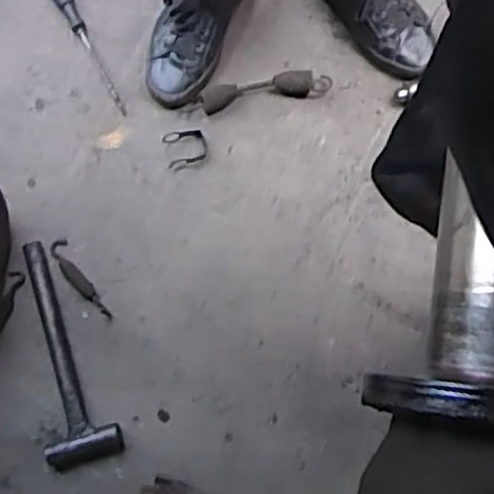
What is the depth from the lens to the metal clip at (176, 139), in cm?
98.6
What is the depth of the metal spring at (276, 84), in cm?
99.0
